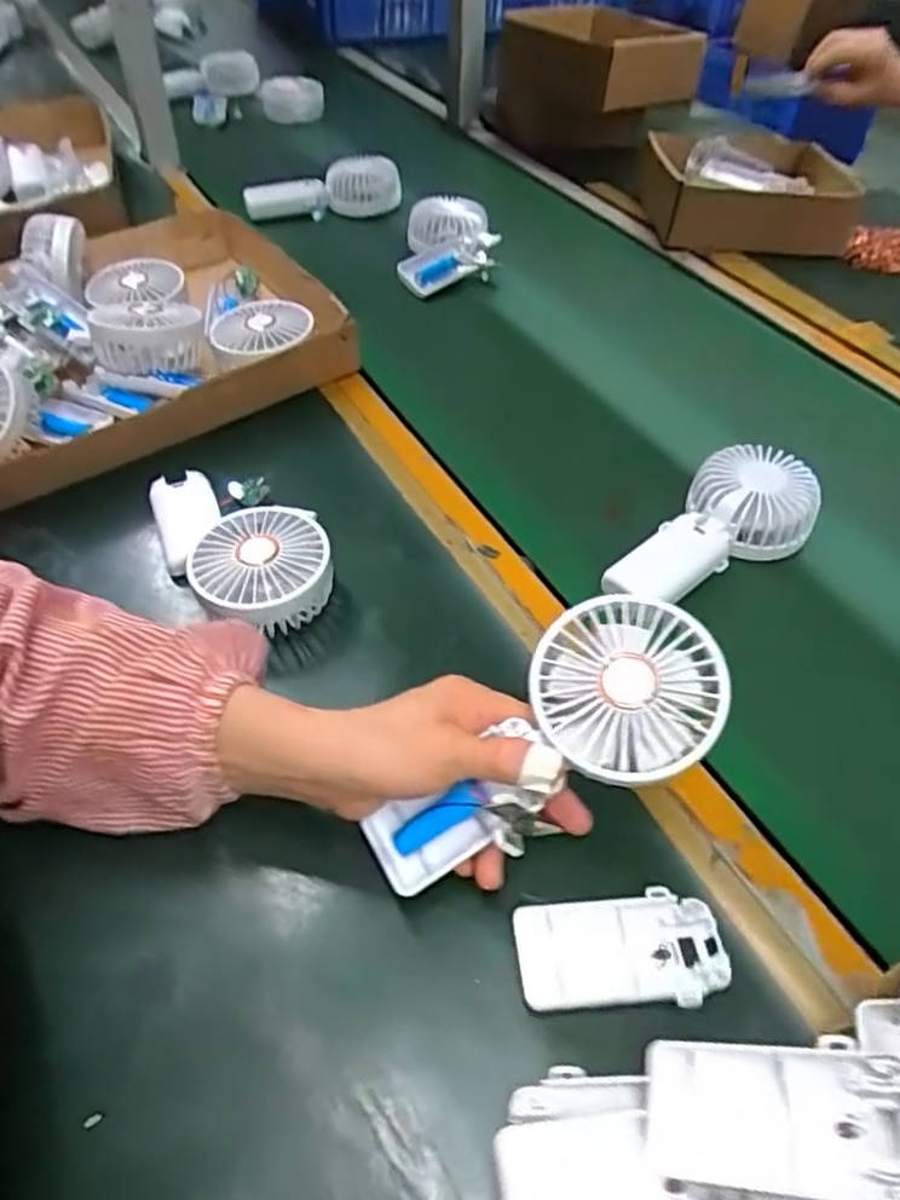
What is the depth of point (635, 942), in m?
0.350
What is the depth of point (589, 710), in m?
0.342
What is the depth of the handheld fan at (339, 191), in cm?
92.5
